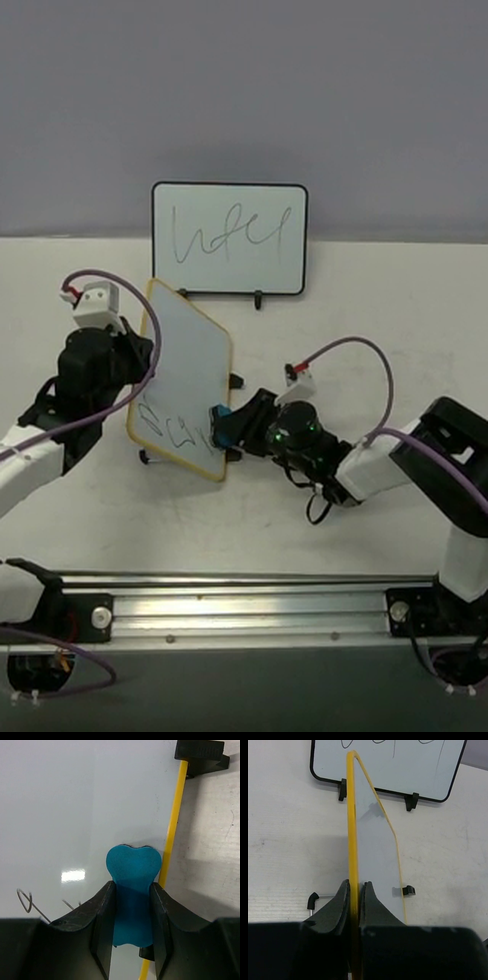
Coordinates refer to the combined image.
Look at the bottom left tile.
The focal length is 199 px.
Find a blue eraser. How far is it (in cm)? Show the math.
Position in the image: (134, 864)
Edge pixels: (132, 944), (134, 847)
Size in the image = sqrt((134 - 132)^2 + (944 - 847)^2) = 97 px
Actual size ≈ 6.7 cm
Distance = focal length * actual size / size in the image = 199 * 6.7 / 97 = 13.7 cm
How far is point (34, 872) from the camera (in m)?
0.188
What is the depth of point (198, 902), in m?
0.154
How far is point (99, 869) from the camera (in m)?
0.175
